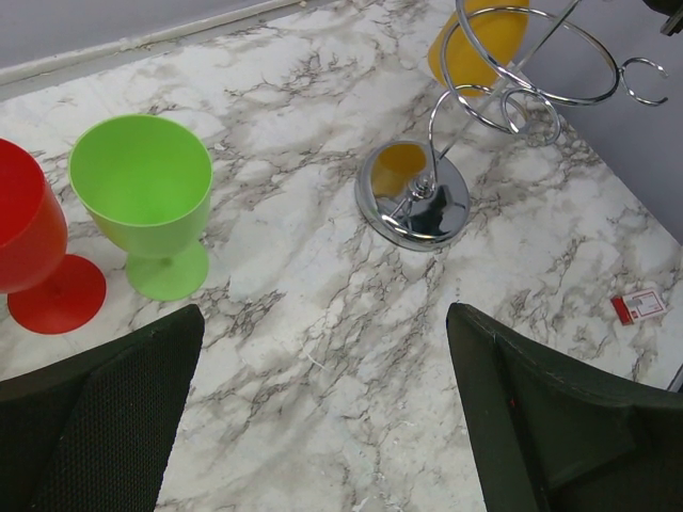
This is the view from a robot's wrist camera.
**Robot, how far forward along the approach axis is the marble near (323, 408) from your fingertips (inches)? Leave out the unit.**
2.6

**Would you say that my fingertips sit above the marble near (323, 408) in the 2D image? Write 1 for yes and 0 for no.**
1

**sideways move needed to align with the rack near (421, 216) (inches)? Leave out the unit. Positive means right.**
+3.9

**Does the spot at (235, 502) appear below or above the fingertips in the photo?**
below

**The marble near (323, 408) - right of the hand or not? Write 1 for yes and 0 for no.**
0

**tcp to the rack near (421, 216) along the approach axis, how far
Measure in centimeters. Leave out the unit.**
27.4

